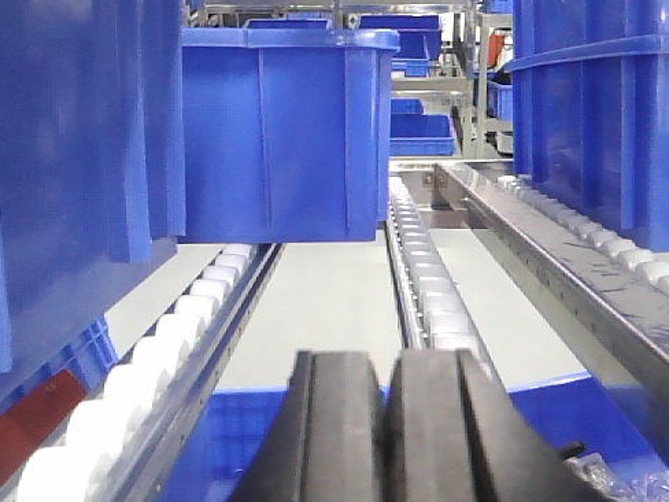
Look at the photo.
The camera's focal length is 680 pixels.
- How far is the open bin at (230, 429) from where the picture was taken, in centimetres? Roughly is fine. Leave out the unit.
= 90
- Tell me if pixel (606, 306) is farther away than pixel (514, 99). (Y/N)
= N.
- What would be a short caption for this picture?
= Gripper facing blue bins on roller rails
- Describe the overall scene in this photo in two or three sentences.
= Large blue bins sit on and around metal rails lined with rows of white rollers, with dark gripper fingers at the bottom of the view. More blue containers and metal shelving can be seen in the background. It looks like a storage or picking area in a warehouse or workshop.
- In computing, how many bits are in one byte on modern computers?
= Eight bits
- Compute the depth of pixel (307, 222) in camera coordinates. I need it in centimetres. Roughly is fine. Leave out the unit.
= 56
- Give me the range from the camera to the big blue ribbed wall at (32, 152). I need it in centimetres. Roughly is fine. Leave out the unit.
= 28
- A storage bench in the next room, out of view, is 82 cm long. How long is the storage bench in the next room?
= 82 cm
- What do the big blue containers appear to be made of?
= They appear to be made of hard plastic.
